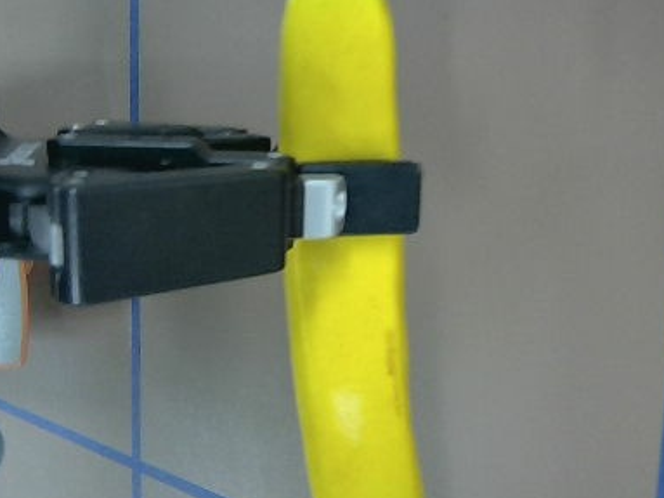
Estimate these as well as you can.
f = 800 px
Query: Along the camera's optical axis, how much farther is pixel (208, 75) than pixel (465, 19), in inches?
Result: 5 in
Query: For this image, determine the depth of pixel (377, 40). I need it in inches.
Result: 9 in
Query: In this image, is pixel (333, 339) over 6.9 in away from the camera?
Result: yes
Query: Tell me by how much pixel (479, 372) is farther from the camera than pixel (607, 85). I need it in inches.
Result: 3 in
Query: Pixel (300, 278) closer than 5.7 in to the lens?
Result: no
